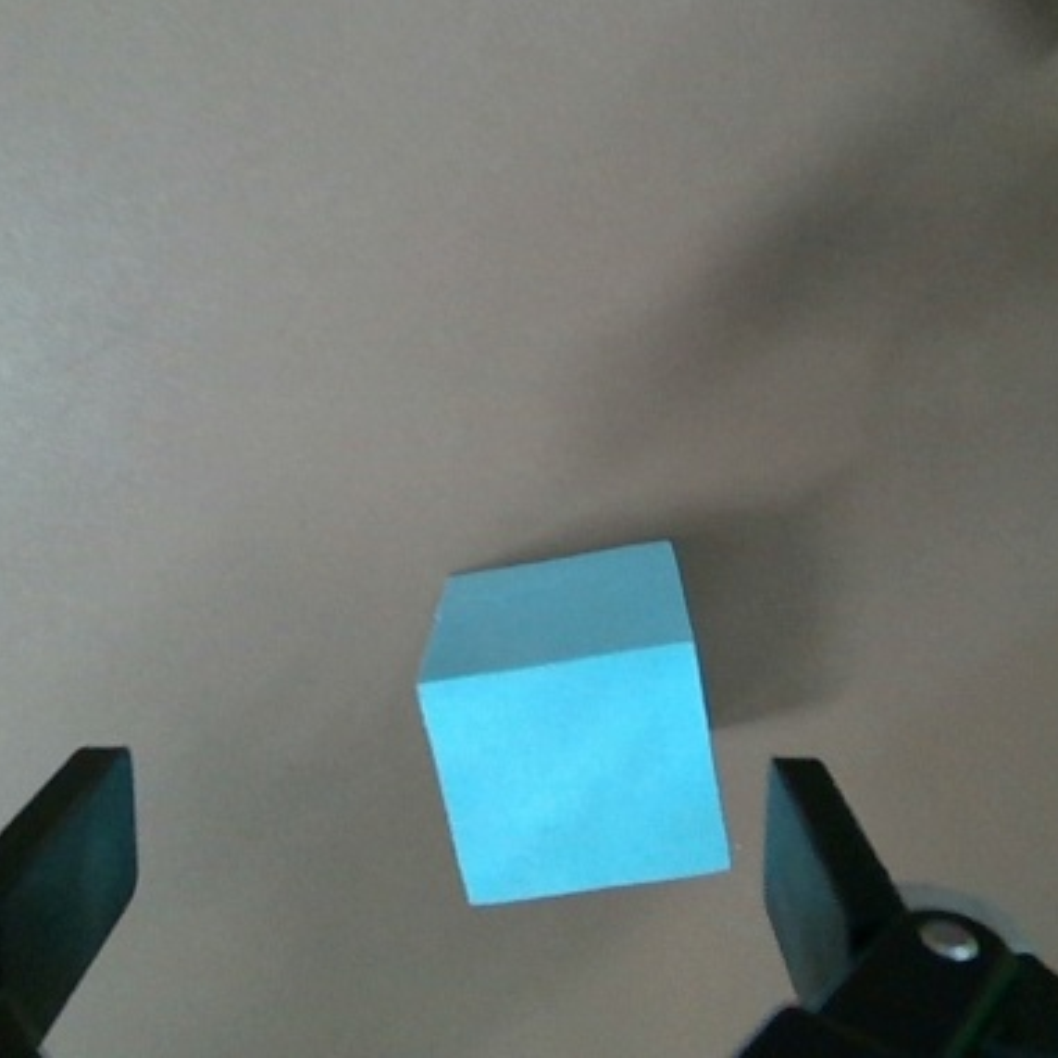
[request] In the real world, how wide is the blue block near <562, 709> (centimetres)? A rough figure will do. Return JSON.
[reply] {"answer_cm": 6}
